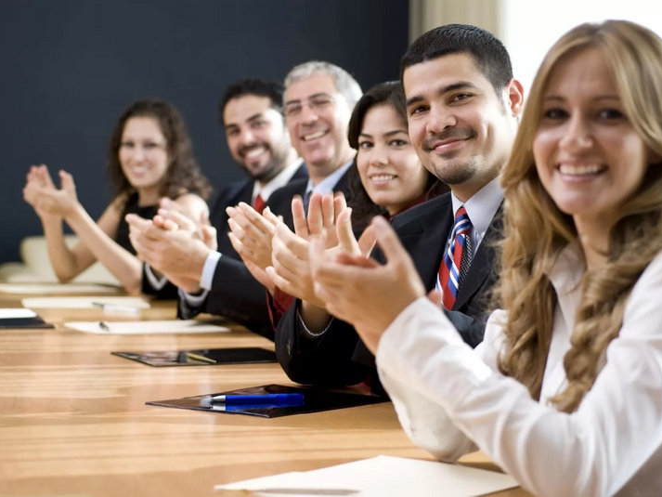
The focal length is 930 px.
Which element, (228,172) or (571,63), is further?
(228,172)

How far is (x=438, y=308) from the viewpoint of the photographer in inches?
41.7

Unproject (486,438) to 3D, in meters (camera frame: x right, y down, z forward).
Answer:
(0.17, 0.21, 1.01)

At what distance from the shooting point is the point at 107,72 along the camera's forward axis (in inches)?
240

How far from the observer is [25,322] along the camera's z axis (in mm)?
2898

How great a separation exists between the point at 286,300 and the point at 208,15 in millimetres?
4092

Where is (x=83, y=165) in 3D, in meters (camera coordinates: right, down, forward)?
(-1.63, -0.54, 6.12)

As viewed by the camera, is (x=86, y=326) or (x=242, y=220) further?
(x=86, y=326)

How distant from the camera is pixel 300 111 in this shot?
361cm

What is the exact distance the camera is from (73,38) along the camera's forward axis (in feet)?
19.8

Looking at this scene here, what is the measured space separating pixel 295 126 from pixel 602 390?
2718mm

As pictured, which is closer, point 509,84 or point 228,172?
point 509,84

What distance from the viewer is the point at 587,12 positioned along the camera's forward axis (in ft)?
14.3

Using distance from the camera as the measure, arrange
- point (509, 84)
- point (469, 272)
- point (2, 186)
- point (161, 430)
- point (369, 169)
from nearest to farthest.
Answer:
point (161, 430), point (469, 272), point (509, 84), point (369, 169), point (2, 186)

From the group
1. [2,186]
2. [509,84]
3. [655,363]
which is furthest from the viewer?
[2,186]

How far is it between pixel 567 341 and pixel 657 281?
225mm

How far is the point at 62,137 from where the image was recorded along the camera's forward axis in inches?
239

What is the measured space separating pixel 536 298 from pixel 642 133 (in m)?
0.28

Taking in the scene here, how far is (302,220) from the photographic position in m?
1.82

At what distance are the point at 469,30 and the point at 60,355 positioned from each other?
126 cm

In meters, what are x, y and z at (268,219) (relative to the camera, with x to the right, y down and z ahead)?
(-0.15, -0.07, 2.19)

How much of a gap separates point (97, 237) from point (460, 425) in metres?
3.37

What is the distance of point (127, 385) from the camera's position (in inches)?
74.8
